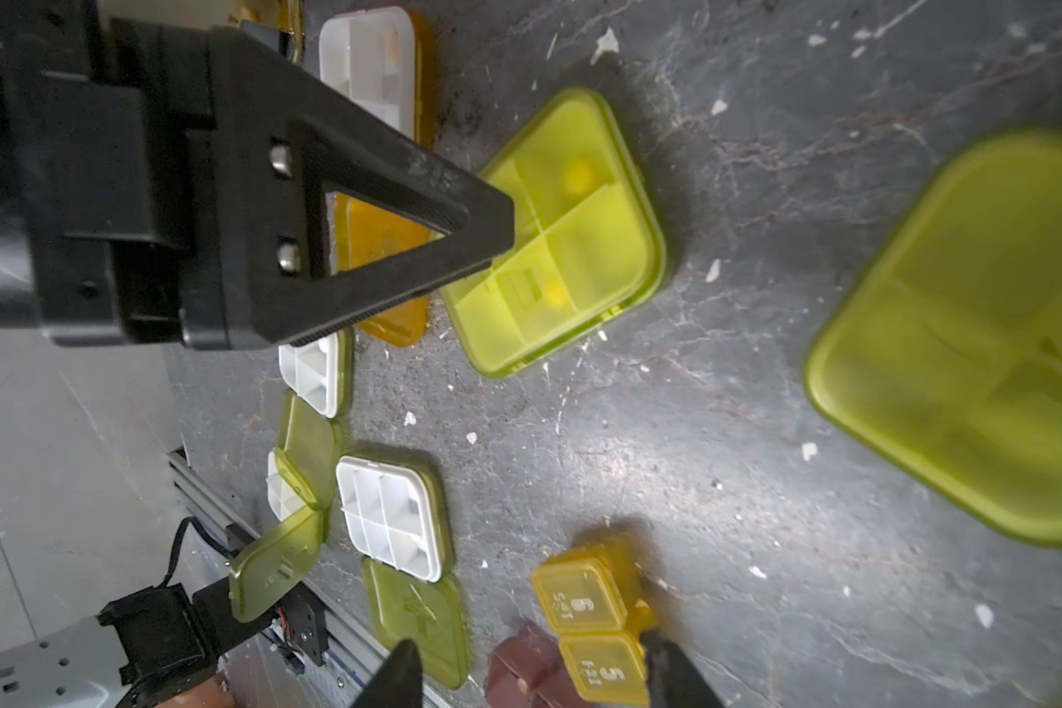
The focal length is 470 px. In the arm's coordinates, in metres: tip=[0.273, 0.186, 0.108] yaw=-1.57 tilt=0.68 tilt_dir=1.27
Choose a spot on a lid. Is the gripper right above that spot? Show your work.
Lid: pixel (582, 267)
Where the gripper would land: (713, 480)
Error right in the picture ≈ -0.046 m
Error up in the picture ≈ 0.071 m
Picture right, in the arm's axes = (cos(yaw), sin(yaw)) = (cos(-1.57), sin(-1.57)) = (0.001, -1.000)
Picture up, in the arm's axes = (-sin(yaw), cos(yaw)) = (1.000, 0.001)
Move = error right × picture right + error up × picture up = -0.046 × (0.001, -1.000) + 0.071 × (1.000, 0.001) = (0.071, 0.046) m
Target = tip + move = (0.273, 0.186) + (0.071, 0.046) = (0.344, 0.232) m
Distance to move = √(0.071² + 0.046²) = 0.085 m
Lined up (within 0.02 m)? 0.085 ≥ 0.02, so no
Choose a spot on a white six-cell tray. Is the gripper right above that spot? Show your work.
White six-cell tray: pixel (384, 491)
Where the gripper would land: (713, 480)
Error right in the picture ≈ -0.185 m
Error up in the picture ≈ -0.054 m
Picture right, in the arm's axes = (cos(yaw), sin(yaw)) = (cos(-1.57), sin(-1.57)) = (0.001, -1.000)
Picture up, in the arm's axes = (-sin(yaw), cos(yaw)) = (1.000, 0.001)
Move = error right × picture right + error up × picture up = -0.185 × (0.001, -1.000) + (-0.054) × (1.000, 0.001) = (-0.054, 0.185) m
Target = tip + move = (0.273, 0.186) + (-0.054, 0.185) = (0.219, 0.371) m
Distance to move = √((-0.054)² + 0.185²) = 0.193 m
Lined up (within 0.02 m)? 0.193 ≥ 0.02, so no
